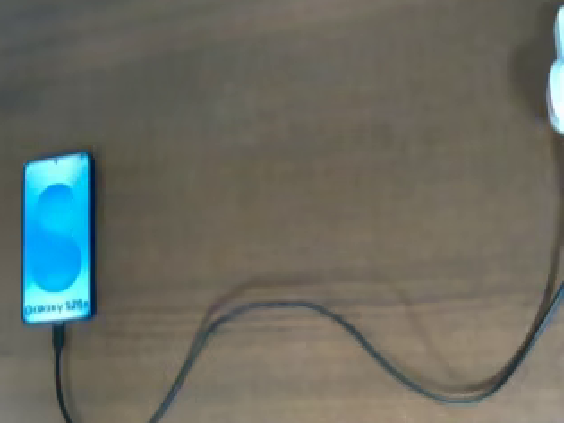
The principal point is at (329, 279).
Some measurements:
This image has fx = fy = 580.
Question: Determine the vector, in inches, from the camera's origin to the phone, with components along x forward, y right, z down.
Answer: 20.8, -9.8, 0.7

